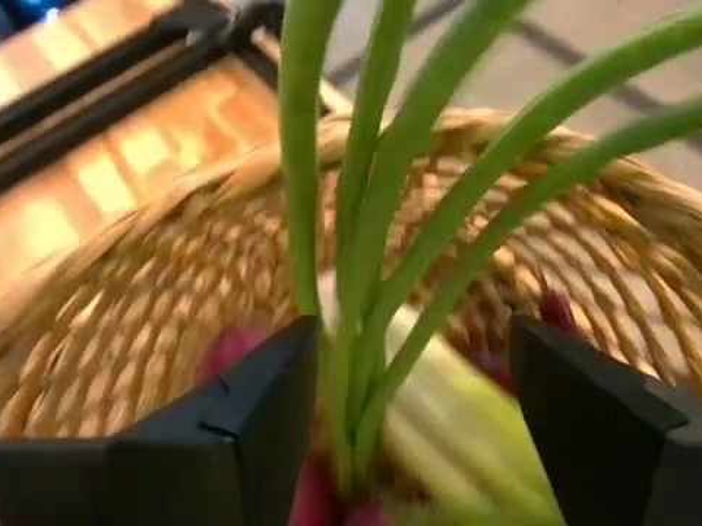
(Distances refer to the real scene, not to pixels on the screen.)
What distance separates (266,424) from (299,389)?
1.6 cm

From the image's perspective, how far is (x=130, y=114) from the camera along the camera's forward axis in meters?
0.49

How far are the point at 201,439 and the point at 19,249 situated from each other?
0.46 meters

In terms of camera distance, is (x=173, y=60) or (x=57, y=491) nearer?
(x=57, y=491)

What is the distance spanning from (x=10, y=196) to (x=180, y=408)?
497 mm

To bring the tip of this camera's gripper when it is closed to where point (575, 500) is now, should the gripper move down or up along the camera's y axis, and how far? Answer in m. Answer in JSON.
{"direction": "down", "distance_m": 0.022}

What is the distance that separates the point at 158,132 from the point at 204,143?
0.171 feet

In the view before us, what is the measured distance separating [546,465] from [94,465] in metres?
0.08

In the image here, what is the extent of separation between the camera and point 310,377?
93mm

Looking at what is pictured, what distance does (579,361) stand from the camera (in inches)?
3.13

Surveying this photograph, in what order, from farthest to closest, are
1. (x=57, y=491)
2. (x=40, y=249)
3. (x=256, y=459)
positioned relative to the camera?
(x=40, y=249), (x=256, y=459), (x=57, y=491)

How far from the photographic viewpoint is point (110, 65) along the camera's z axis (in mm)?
511

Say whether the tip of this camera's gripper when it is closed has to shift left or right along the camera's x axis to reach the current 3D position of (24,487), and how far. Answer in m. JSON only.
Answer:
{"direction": "left", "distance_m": 0.043}

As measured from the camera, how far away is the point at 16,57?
55.7 cm

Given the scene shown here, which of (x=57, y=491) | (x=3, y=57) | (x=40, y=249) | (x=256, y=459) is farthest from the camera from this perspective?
(x=3, y=57)

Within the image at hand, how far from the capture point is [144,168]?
1.510 ft

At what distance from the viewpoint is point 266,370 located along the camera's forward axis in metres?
0.08

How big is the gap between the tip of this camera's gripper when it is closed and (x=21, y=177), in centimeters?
49.3

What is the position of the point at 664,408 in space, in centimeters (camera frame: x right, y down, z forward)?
(4.4, 2.0, 6.3)

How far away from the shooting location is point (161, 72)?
0.50 m

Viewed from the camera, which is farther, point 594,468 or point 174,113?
point 174,113

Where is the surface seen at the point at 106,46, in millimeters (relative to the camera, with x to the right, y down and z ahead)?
(-260, -232, 526)

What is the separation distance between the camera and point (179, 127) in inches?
18.86

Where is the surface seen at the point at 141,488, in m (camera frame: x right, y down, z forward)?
(-0.016, 0.018, 0.039)

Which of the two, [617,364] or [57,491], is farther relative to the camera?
[617,364]

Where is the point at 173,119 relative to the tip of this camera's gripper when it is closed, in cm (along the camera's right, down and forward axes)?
(-19.3, -16.1, 37.7)
